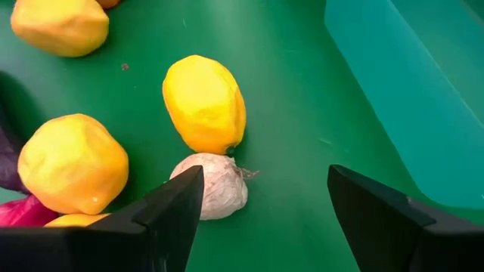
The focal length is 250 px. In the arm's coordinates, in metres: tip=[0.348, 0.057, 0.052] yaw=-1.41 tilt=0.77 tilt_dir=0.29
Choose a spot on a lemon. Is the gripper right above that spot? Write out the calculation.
Lemon: pixel (205, 102)
Where the gripper would land: (268, 200)
Gap right in the image ≈ -0.034 m
Gap up in the image ≈ 0.051 m
Image right, in the arm's axes = (cos(yaw), sin(yaw)) = (cos(-1.41), sin(-1.41)) = (0.160, -0.987)
Image up, in the arm's axes = (-sin(yaw), cos(yaw)) = (0.987, 0.160)
Move = gap right * image right + gap up * image up = -0.034 * (0.160, -0.987) + 0.051 * (0.987, 0.160) = (0.045, 0.042) m
Goal = tip + move = (0.348, 0.057) + (0.045, 0.042) = (0.393, 0.099) m
Distance to move = sqrt(0.045^2 + 0.042^2) = 0.062 m
Lined up (within 0.02 m)? 0.062 >= 0.02, so no
